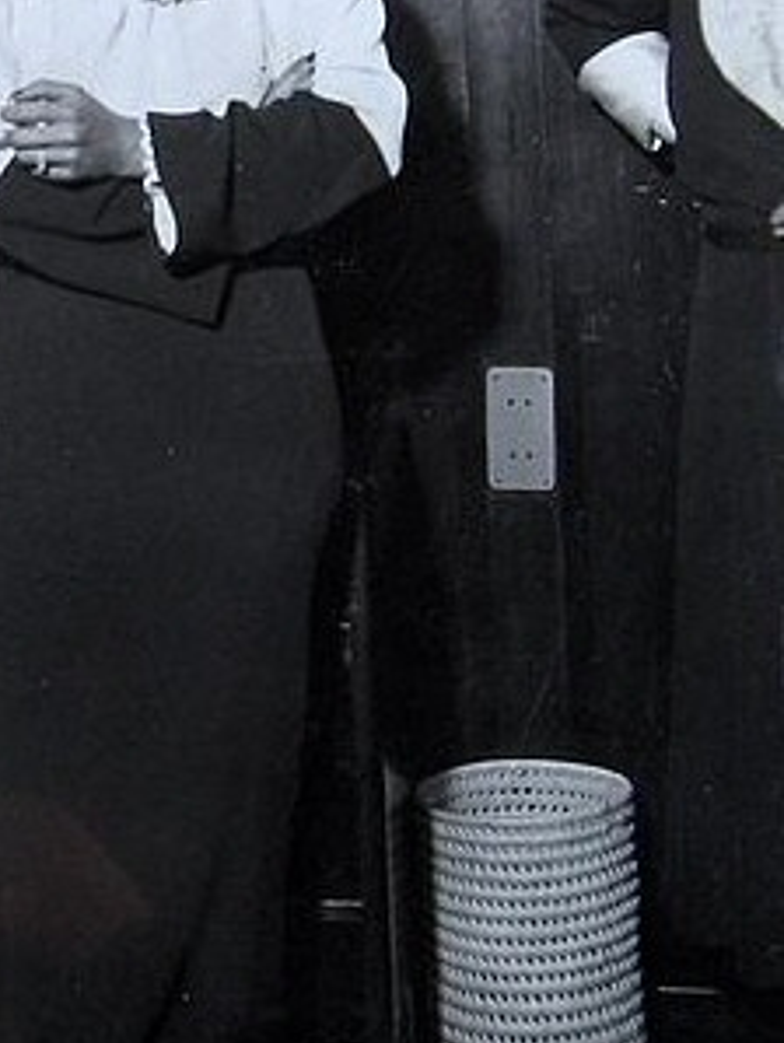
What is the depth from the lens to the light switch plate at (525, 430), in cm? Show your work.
Edge pixels: (521, 367), (520, 494)
True size across the view ~ 13.4 cm
Size in pixels = sqrt((521 - 520)**2 + (494 - 367)**2) = 127 px
Focal length ~ 2480 px
Distance = focal length * true size / size in pixels = 2480 * 13.4 / 127 = 261.7 cm
